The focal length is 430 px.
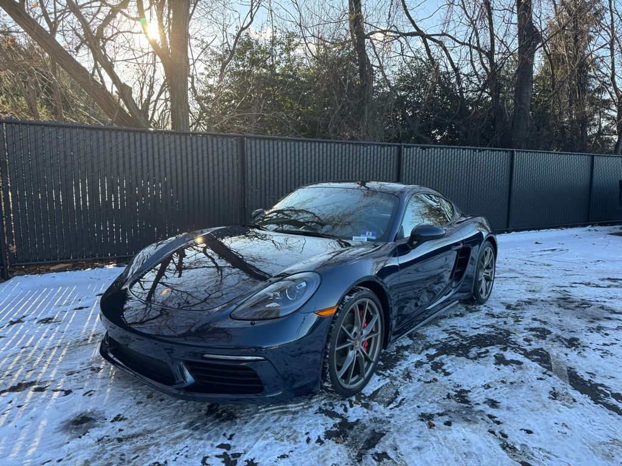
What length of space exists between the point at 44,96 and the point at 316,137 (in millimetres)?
7403

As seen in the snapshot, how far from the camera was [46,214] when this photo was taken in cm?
580

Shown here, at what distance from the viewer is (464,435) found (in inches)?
93.7

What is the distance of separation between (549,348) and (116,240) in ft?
18.7

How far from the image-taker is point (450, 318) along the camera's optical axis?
14.2 ft

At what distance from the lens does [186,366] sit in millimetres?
2297

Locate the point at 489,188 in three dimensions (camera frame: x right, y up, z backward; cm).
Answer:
(444, 111, -1061)

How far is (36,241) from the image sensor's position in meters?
5.76

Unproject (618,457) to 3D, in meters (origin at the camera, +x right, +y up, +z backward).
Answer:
(1.60, -1.17, -2.22)

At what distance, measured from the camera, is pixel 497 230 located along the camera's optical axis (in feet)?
35.8

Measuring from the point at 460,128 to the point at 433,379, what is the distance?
47.1 feet

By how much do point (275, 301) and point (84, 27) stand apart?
27.5 ft

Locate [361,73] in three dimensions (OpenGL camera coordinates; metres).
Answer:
(1.48, 4.72, -12.55)

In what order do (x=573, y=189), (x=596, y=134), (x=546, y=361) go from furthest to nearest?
1. (x=596, y=134)
2. (x=573, y=189)
3. (x=546, y=361)

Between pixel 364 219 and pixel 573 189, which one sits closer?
pixel 364 219

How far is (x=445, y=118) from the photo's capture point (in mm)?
15617

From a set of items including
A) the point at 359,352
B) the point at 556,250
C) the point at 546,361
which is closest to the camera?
the point at 359,352

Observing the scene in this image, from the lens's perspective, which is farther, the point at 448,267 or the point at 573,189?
the point at 573,189

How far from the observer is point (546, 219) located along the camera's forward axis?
11.8 metres

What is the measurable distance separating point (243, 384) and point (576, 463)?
1.76m

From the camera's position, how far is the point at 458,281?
4.14 metres

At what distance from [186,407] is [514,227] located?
10.5 meters

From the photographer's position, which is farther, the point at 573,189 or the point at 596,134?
the point at 596,134
